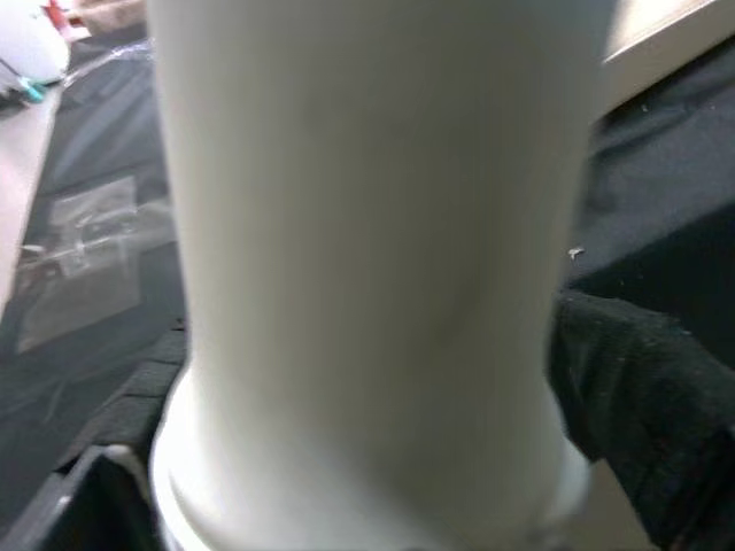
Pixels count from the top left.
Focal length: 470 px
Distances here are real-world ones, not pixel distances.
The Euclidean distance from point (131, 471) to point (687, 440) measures 0.074 metres.
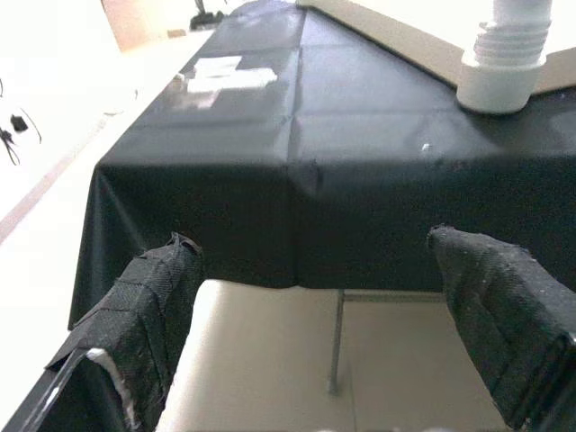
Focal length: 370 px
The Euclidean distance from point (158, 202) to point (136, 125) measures 0.094 metres.
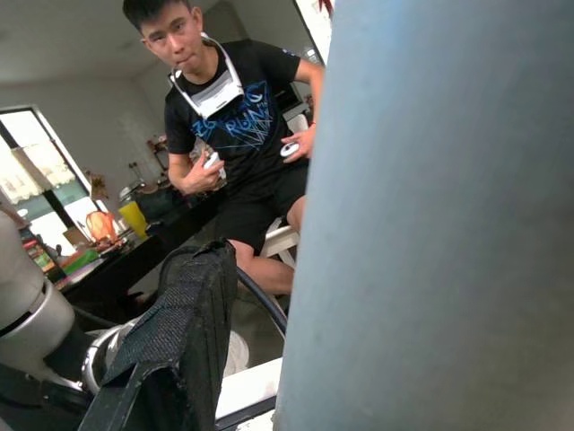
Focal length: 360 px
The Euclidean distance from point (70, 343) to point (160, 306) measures 0.280 metres.
